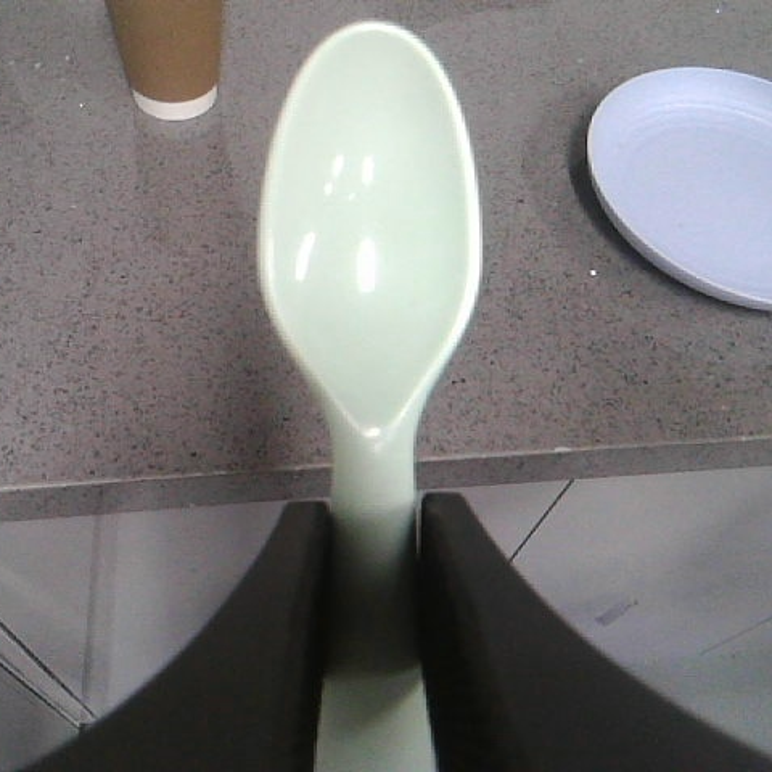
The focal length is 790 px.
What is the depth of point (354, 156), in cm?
12.0
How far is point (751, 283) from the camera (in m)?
0.520
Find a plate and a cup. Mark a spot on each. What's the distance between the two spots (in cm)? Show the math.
Plate: at (732, 177), depth ≈ 57.4 cm
Cup: at (168, 39), depth ≈ 49.7 cm
Gap in the image plane ≈ 39.3 cm
Depth gap = 57.4 - 49.7 = 7.7 cm
Total distance = sqrt(gap in the image plane^2 + depth gap^2) = sqrt(39.3^2 + 7.7^2) = 40.0 cm
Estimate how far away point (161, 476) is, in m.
0.411
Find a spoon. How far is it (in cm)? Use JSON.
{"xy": [367, 209], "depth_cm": 12.1}
